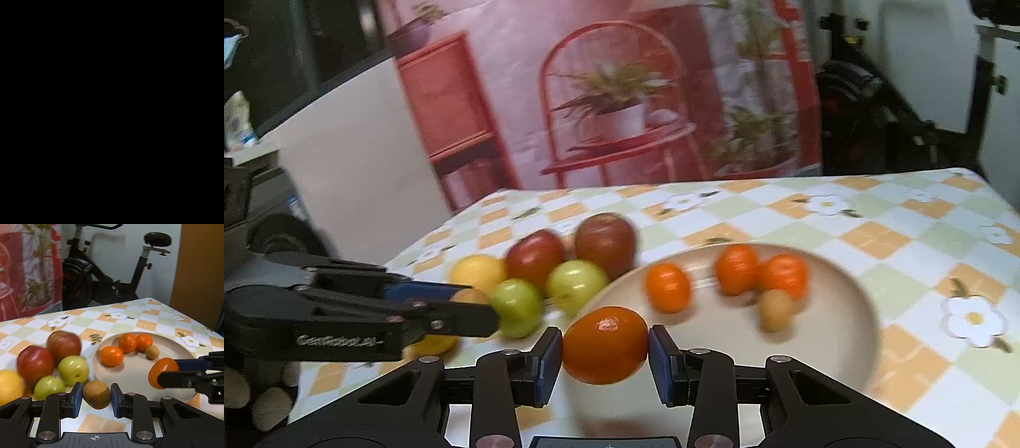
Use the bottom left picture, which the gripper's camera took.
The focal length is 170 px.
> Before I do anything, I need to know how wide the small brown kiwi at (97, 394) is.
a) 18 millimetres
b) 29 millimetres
b
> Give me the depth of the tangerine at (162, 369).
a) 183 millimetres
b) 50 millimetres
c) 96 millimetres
a
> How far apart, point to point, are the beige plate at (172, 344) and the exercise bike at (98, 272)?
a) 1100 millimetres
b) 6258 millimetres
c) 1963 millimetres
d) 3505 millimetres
a
